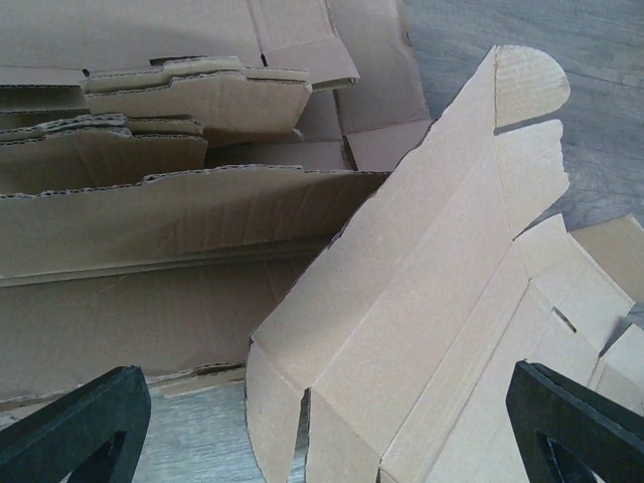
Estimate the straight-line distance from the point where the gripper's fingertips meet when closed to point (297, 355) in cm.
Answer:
5.2

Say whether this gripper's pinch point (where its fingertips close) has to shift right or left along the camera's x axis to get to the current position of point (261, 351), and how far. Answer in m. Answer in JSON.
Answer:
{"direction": "left", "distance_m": 0.022}

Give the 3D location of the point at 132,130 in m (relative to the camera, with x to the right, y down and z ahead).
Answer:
(-0.075, -0.044, 0.152)

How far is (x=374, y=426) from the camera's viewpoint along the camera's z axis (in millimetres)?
219

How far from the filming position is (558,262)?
12.70 inches

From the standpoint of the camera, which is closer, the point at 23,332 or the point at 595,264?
the point at 23,332

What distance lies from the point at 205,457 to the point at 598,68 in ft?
1.585

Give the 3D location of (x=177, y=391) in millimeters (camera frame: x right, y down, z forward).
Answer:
(-69, 68, 182)

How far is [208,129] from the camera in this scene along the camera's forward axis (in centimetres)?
17.7

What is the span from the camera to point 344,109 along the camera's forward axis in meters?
0.255

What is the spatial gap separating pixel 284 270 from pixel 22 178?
12.1 centimetres

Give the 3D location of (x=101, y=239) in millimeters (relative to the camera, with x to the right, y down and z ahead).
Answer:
(-90, -2, 156)

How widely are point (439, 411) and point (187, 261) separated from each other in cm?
18.6

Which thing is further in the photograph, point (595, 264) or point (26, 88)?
point (595, 264)

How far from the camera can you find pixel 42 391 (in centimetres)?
14.0

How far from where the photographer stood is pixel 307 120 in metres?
0.244

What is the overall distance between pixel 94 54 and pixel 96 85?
0.256 ft

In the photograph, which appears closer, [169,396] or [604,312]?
[169,396]

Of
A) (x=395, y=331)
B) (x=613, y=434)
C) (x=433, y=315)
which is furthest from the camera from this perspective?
(x=433, y=315)

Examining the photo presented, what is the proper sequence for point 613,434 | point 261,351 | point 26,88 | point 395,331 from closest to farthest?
point 613,434
point 261,351
point 26,88
point 395,331

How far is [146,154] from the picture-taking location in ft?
0.534

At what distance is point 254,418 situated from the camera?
0.399 feet

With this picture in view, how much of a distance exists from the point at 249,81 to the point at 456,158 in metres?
0.104

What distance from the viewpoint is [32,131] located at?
136mm

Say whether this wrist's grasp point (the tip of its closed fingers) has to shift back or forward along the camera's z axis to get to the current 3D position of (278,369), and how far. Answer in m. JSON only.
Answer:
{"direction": "forward", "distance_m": 0.043}

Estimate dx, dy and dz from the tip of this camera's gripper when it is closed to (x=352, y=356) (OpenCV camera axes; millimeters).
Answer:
(11, 15, 80)

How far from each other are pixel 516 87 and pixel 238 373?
0.662 ft
